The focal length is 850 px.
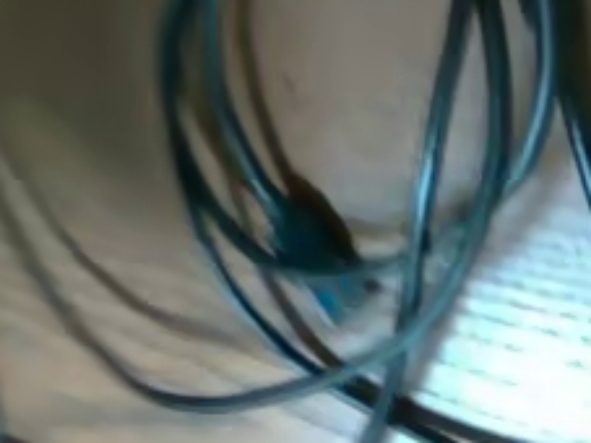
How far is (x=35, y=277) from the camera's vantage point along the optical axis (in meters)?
0.28

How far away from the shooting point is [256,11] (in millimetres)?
217

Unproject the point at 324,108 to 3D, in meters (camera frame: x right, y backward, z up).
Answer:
(0.006, -0.211, 0.027)

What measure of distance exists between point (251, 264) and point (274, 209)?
0.059 feet

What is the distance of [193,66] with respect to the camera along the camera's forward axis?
0.23 meters

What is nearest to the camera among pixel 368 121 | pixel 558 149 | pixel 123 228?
pixel 558 149

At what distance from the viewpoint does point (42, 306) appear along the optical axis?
28.4 cm

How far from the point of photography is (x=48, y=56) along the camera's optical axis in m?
0.26

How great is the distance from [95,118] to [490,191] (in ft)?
0.40

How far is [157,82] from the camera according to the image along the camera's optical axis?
23.8cm

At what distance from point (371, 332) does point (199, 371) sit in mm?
62

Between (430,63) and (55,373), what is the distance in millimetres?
171

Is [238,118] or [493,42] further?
[238,118]

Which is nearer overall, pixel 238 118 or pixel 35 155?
pixel 238 118

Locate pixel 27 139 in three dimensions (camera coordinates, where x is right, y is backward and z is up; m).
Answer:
(-0.088, -0.273, 0.026)

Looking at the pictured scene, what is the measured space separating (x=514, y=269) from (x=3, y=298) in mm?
185

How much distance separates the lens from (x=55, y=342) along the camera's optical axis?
0.28m

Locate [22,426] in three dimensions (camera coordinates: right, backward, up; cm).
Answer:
(-10.3, -30.4, -7.6)

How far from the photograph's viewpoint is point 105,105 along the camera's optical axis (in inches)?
9.88

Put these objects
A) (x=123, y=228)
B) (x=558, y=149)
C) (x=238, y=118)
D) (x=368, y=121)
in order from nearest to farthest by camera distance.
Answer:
(x=558, y=149)
(x=368, y=121)
(x=238, y=118)
(x=123, y=228)

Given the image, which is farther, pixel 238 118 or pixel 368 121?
pixel 238 118

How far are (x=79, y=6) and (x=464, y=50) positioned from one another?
0.12 meters

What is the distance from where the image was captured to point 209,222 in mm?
237
